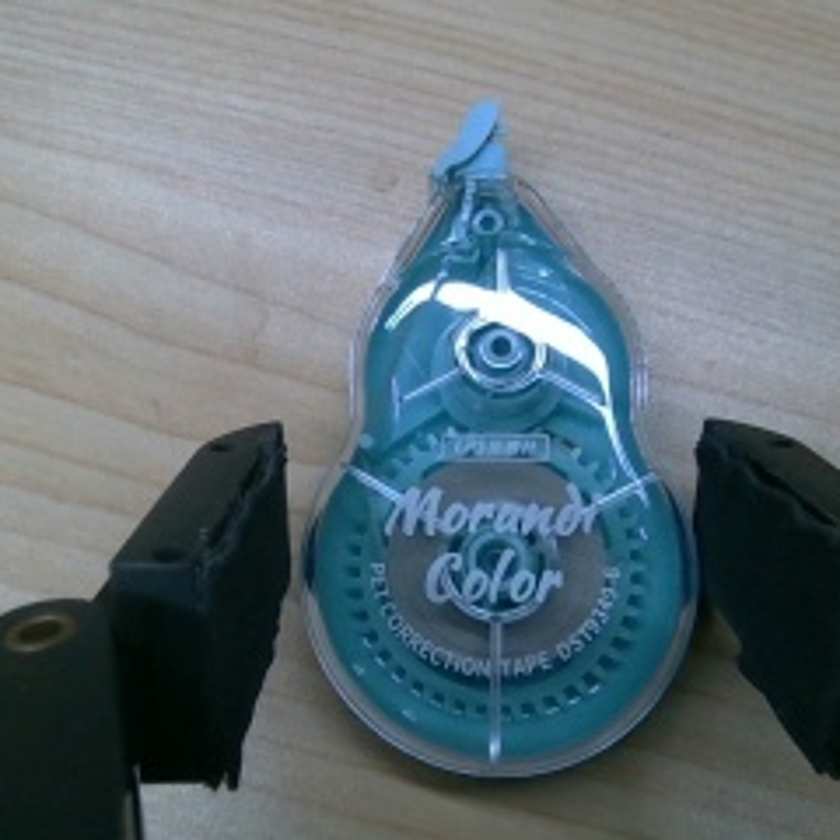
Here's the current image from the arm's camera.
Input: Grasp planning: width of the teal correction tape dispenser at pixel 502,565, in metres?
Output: Looks like 0.038 m.
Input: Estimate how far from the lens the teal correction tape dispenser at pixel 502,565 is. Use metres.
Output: Estimated at 0.096 m.
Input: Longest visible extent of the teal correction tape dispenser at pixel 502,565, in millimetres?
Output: Approximately 70 mm.
